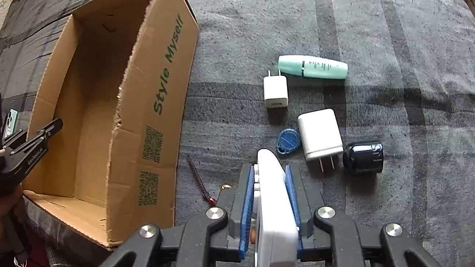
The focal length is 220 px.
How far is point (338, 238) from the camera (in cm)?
6.4
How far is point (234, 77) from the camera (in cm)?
29.0
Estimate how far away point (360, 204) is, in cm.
22.7
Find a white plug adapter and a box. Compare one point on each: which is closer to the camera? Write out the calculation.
White plug adapter: at (274, 84), depth ≈ 26.2 cm
Box: at (116, 78), depth ≈ 30.4 cm
Comparison: 26.2 < 30.4
Closer: white plug adapter
